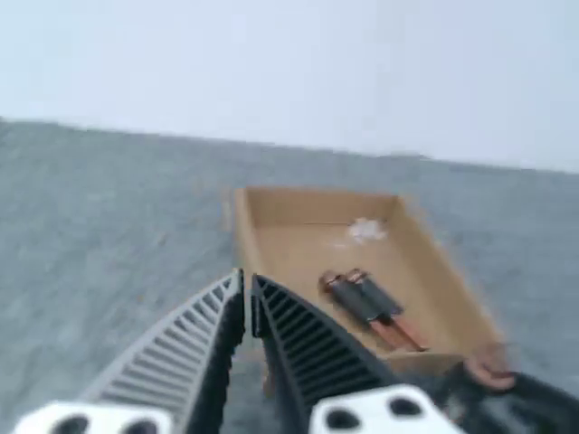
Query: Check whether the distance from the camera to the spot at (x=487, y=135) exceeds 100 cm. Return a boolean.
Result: false
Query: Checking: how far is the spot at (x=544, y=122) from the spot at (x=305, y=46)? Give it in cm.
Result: 32.6 cm
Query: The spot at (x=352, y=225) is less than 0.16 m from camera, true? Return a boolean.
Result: false
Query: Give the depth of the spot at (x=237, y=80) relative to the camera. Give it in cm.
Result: 42.9 cm
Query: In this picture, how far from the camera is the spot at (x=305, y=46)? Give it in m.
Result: 0.414 m
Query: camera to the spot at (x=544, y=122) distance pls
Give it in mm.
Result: 516 mm
